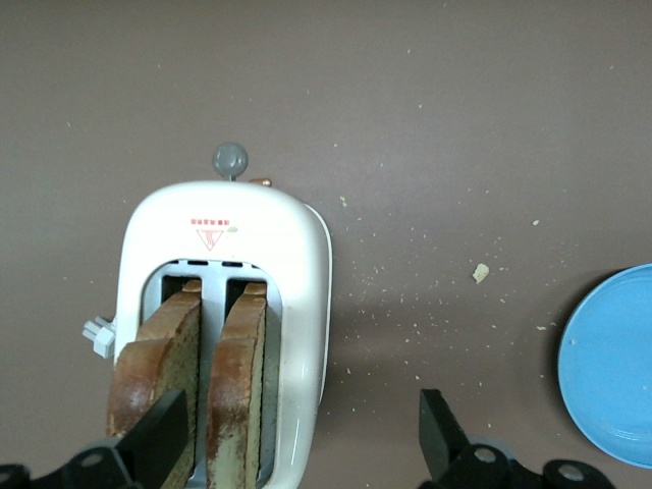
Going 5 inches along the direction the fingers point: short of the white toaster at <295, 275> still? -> no
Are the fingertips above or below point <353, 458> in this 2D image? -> above
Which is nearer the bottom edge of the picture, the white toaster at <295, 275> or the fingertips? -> the fingertips
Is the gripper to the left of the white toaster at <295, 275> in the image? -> no
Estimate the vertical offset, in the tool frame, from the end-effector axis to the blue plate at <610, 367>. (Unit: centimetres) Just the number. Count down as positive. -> 7.6
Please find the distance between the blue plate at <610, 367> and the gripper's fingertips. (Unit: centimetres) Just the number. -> 37.6
